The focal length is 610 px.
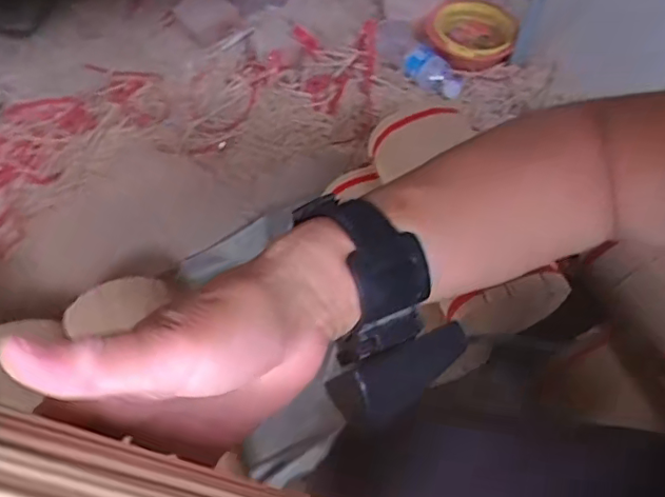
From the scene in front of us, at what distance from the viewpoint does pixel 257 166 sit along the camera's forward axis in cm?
110.3

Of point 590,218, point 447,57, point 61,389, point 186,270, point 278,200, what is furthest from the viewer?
point 447,57

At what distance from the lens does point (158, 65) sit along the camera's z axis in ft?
4.518

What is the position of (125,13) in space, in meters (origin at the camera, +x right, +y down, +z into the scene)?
(-0.452, -0.515, 1.333)

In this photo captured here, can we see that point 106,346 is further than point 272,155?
No

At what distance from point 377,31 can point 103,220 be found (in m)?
0.685

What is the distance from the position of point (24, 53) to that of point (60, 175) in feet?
1.538

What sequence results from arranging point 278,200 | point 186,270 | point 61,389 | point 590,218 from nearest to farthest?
point 61,389, point 590,218, point 186,270, point 278,200

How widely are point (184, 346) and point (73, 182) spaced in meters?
0.951

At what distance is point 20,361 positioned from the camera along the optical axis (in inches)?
7.06

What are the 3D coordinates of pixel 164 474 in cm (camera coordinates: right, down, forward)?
(-6.3, 8.5, 22.9)

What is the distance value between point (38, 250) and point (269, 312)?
3.190ft

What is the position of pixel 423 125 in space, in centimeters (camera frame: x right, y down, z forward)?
(12.3, -16.7, 83.1)

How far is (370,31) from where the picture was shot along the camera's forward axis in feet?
4.271

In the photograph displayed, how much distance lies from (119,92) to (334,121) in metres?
0.423

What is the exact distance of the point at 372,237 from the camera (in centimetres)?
26.6

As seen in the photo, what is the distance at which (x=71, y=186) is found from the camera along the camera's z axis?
3.463 ft

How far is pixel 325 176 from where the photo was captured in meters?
1.107

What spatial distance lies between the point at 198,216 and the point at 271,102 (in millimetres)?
254

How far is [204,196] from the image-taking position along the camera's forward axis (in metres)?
1.080

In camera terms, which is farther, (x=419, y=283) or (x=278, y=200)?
(x=278, y=200)

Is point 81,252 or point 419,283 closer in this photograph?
point 419,283

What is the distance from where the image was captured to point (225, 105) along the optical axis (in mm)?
1146
